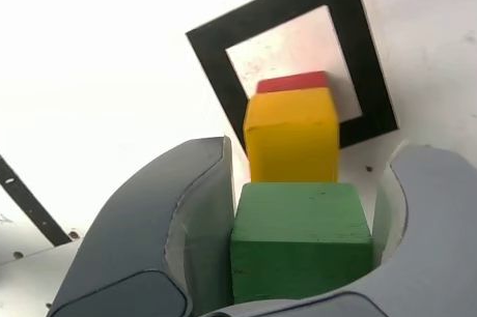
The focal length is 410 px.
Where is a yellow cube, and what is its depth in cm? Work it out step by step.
Location: (291, 137)
Edge pixels: (245, 135), (338, 135)
Span in the image = 338 − 245 = 93 px
Real span ≈ 4.1 cm
Distance = focal length × real span ÷ span in the image = 410 × 4.1 ÷ 93 = 18.1 cm
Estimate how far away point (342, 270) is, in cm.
11.3
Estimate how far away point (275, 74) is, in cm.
24.4
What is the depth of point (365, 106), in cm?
24.8
